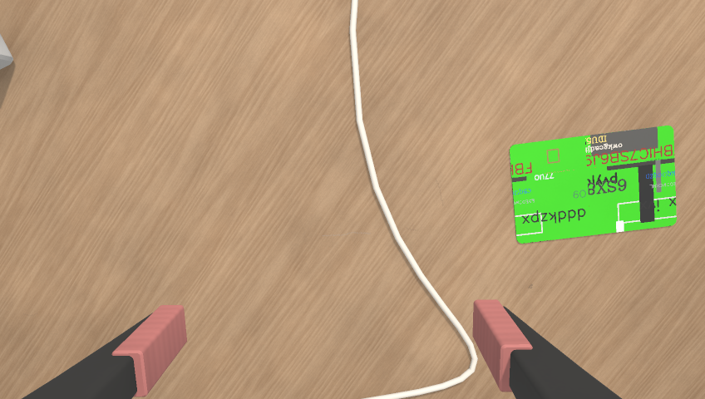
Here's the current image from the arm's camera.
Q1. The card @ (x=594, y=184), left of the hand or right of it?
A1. right

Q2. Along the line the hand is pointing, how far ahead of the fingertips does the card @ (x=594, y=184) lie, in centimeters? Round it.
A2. roughly 12 cm

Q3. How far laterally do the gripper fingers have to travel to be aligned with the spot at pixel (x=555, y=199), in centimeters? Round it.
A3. right by 11 cm

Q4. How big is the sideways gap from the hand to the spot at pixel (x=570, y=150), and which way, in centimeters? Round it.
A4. right by 12 cm

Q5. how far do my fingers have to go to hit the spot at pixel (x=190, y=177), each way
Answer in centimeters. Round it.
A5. left by 8 cm, up by 2 cm, forward by 12 cm

